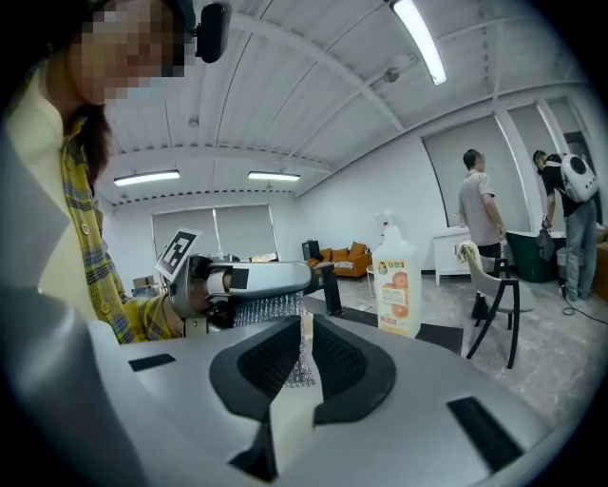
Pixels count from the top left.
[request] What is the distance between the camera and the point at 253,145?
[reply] Maybe 2.04 m.
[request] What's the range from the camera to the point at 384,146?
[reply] 2.35 m from the camera.
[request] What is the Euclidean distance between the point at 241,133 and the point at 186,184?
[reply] The distance is about 1.85 m.
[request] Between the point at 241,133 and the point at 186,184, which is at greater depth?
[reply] The point at 186,184 is farther.
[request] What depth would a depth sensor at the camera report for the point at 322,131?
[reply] Around 2.03 m.
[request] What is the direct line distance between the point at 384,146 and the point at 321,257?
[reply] I'd say 3.03 m.
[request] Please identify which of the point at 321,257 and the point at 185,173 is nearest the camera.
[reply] The point at 185,173, I think.
